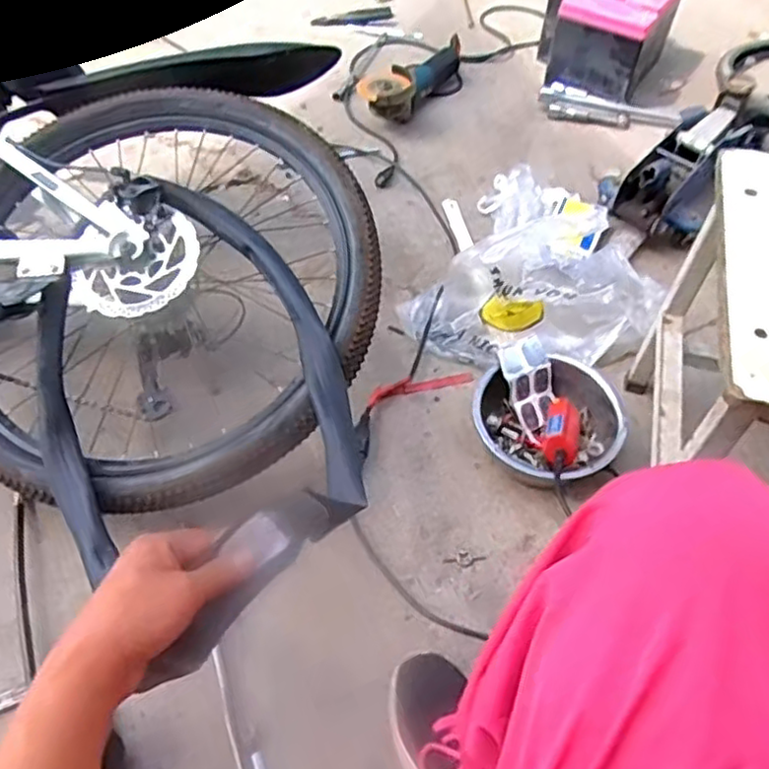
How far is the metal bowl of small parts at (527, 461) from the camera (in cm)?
86.8
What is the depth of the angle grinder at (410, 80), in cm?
137.0
